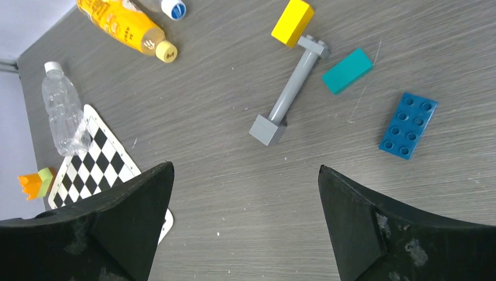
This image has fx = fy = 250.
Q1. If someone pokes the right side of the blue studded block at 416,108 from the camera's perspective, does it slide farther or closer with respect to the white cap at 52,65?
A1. Closer.

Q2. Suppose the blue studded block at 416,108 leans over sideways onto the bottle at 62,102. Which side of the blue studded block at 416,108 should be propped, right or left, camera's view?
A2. Left.

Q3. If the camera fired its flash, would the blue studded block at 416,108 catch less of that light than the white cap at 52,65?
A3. No.

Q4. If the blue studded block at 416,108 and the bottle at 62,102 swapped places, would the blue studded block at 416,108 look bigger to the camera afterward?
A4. No.

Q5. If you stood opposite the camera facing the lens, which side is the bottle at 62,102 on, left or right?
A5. Right.

